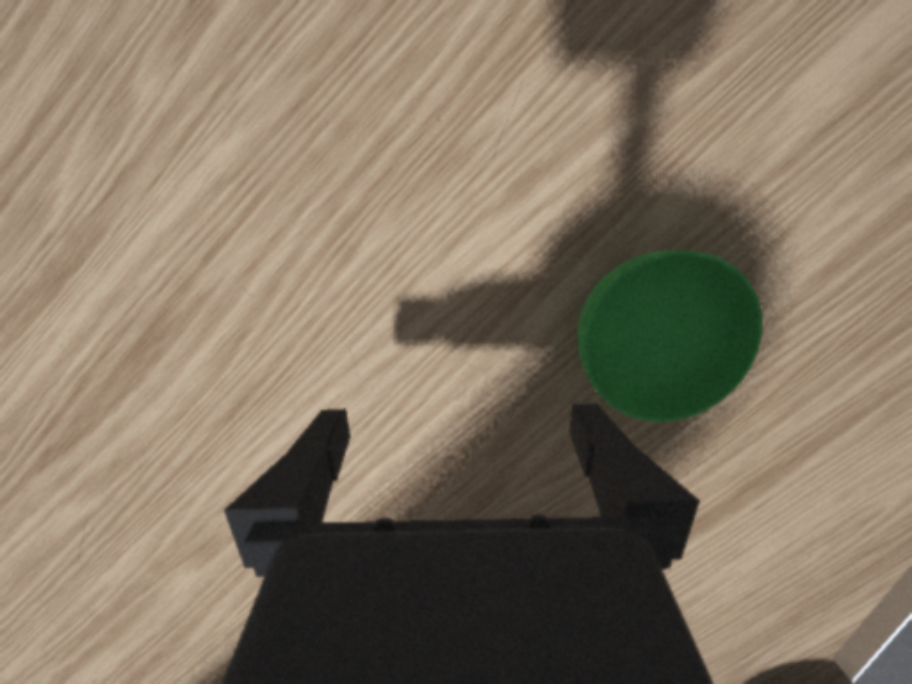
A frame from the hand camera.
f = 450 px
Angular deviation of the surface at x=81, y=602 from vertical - 90°
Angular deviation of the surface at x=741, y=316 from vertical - 8°
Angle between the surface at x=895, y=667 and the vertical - 90°
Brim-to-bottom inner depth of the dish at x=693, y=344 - 1.6 cm
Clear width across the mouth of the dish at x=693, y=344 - 6.9 cm
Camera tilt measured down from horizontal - 73°
